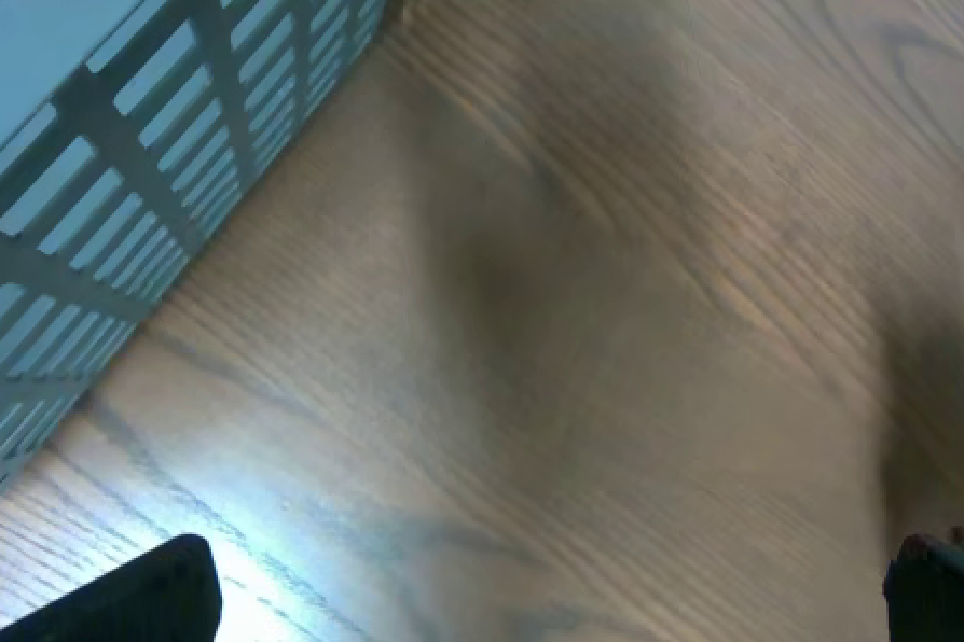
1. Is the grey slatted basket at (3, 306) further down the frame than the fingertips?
No.
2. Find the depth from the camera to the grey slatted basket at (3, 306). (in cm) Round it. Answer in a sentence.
From the viewpoint of this photo, the grey slatted basket is 18 centimetres away.
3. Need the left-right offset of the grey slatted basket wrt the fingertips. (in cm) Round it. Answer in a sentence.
The left/right displacement of the grey slatted basket relative to the tool tip is 14 centimetres left.
